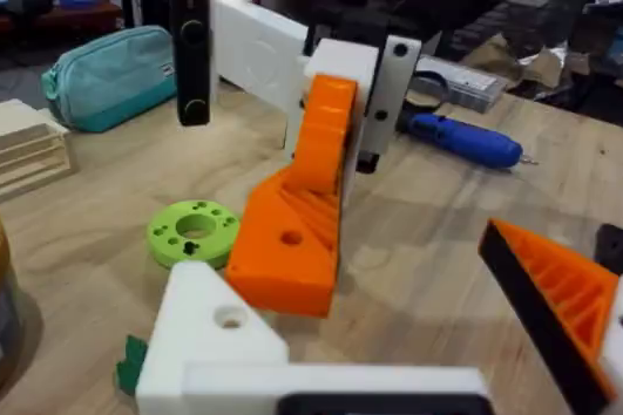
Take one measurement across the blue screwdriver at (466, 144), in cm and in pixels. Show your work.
True size: about 4.4 cm
Opposite edges: (462, 157), (472, 126)
Size in the image = sqrt((472 - 462)^2 + (157 - 126)^2) = 33 px
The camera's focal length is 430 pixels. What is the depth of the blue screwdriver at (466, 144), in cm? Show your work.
Distance from the camera = focal length * true size / size in the image = 430 * 4.4 / 33 = 57.3 cm
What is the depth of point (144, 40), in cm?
62.1
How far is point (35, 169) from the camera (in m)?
0.464
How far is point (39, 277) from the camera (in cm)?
36.3
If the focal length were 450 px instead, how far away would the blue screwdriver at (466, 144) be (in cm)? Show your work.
Distance from the camera = focal length * true size / size in the image = 450 * 4.4 / 33 = 60.0 cm
